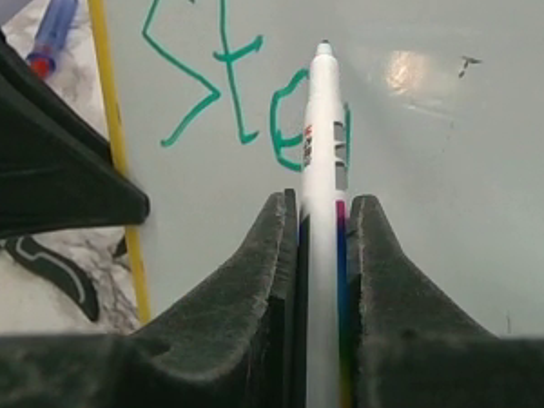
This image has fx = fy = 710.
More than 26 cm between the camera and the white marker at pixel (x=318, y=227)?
nope
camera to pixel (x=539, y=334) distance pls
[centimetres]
around 20.8 cm
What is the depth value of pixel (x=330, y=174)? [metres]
around 0.151 m
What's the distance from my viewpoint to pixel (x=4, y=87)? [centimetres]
around 25.1 cm
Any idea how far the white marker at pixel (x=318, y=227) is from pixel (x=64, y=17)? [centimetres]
around 55.4 cm
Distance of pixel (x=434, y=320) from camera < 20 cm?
yep
